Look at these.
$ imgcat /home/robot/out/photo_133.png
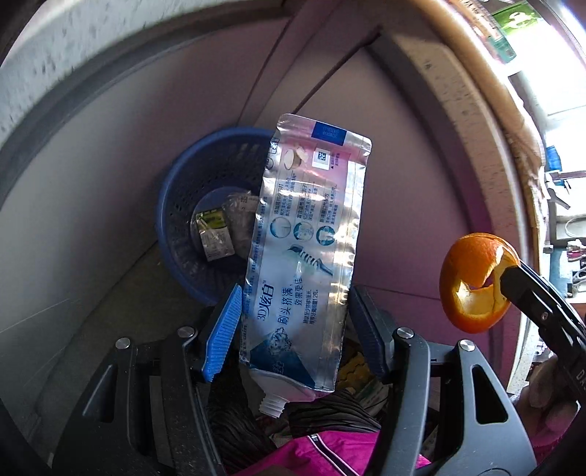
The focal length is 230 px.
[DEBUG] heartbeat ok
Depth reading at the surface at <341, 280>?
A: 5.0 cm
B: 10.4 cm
B
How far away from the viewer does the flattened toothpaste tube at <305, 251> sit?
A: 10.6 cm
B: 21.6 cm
A
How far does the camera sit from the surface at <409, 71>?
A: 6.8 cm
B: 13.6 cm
B
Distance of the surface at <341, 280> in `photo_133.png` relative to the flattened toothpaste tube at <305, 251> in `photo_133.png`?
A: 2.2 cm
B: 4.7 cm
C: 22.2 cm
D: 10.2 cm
A
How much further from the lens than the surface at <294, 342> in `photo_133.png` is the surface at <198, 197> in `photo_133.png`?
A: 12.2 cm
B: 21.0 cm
B
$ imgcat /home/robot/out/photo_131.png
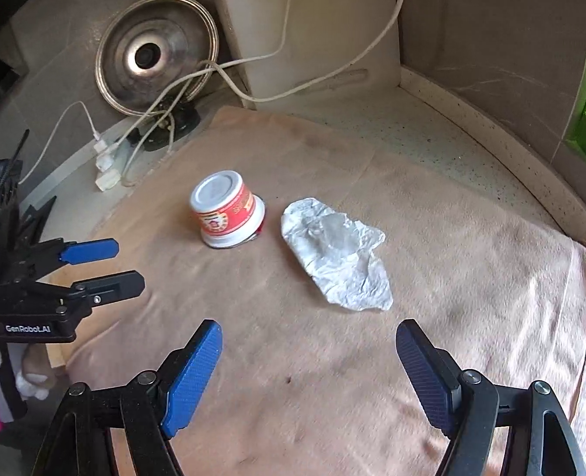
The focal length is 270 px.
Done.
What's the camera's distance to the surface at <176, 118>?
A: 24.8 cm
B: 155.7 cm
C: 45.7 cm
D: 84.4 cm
C
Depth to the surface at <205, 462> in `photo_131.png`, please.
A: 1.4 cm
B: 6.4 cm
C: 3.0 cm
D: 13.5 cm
D
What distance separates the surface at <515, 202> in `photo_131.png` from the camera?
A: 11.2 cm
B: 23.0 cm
B
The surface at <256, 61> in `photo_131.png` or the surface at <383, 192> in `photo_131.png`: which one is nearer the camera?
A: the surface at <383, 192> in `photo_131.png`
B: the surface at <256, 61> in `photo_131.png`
A
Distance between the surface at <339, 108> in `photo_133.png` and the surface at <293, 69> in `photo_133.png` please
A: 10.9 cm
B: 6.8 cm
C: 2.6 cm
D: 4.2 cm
B
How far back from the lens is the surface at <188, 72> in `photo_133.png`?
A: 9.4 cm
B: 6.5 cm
A
